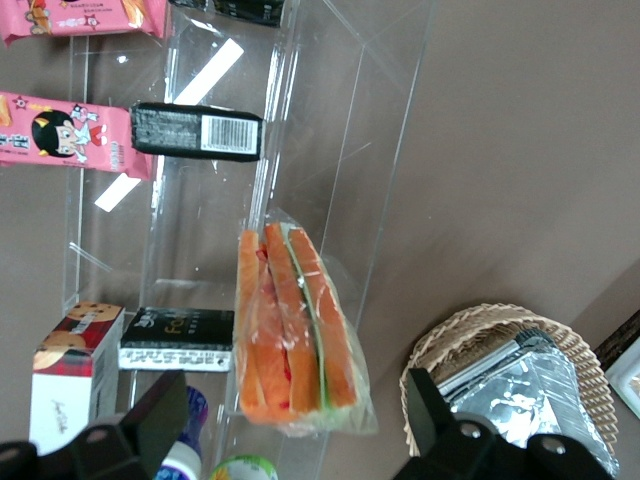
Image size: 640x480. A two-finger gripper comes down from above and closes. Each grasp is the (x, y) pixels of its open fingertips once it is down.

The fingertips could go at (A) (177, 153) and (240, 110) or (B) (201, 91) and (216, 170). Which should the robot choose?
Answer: B

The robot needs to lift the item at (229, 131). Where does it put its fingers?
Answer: [[205, 173], [207, 89]]

